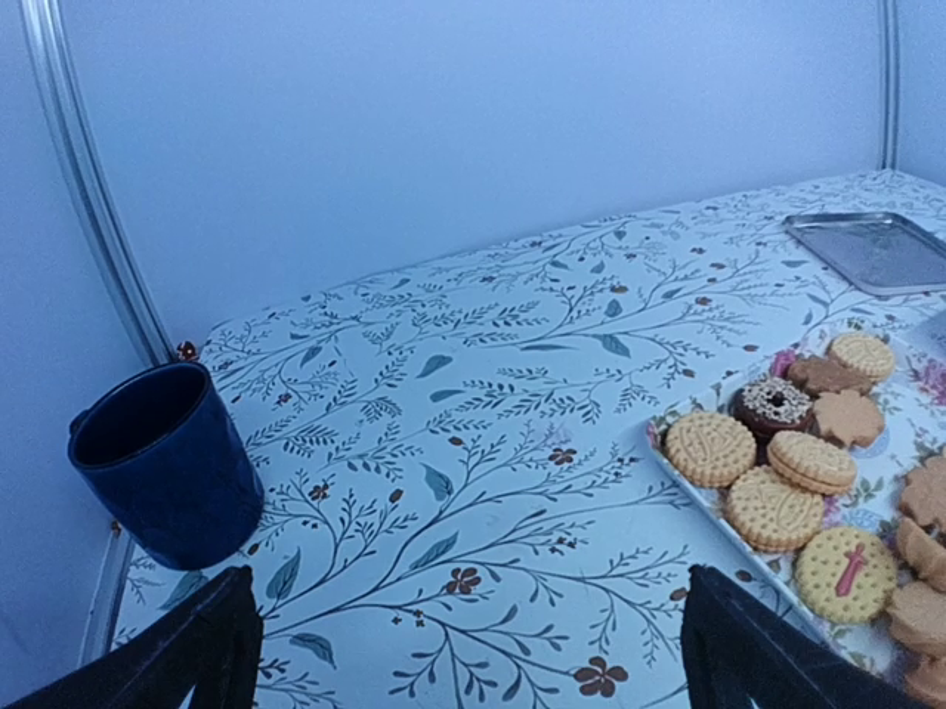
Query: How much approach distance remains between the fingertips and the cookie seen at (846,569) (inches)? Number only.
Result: 1.5
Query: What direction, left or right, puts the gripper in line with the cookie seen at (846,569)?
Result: right
